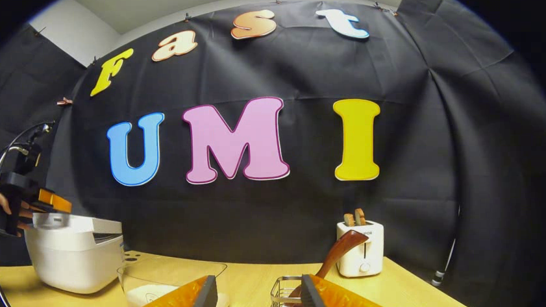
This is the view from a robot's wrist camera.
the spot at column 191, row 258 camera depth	70 cm
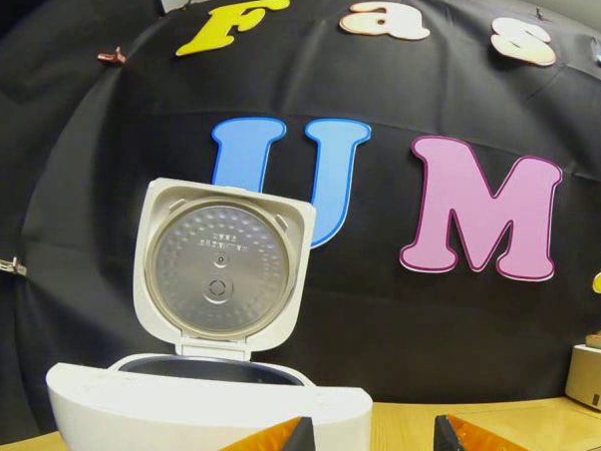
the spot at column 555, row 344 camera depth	50 cm
